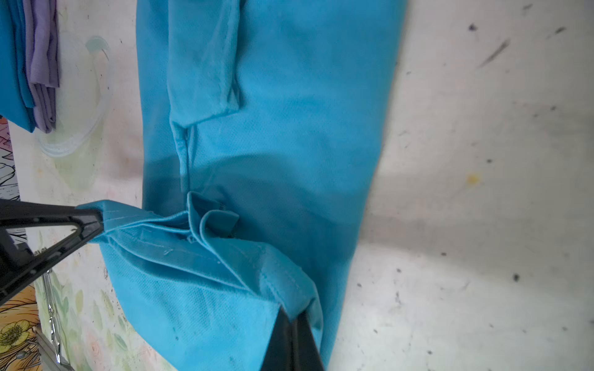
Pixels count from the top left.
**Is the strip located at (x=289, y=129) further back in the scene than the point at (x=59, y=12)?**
No.

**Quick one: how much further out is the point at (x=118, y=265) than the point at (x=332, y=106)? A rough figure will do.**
Estimated 6 centimeters.

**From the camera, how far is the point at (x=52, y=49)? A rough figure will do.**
It's about 27 centimeters away.

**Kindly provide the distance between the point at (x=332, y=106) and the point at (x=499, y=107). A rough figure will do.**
My estimate is 7 centimeters.

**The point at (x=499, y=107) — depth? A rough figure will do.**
9 centimeters.

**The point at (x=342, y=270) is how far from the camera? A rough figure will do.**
Maybe 13 centimeters.

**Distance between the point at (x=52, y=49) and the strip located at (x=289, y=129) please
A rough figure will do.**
Around 38 centimeters.

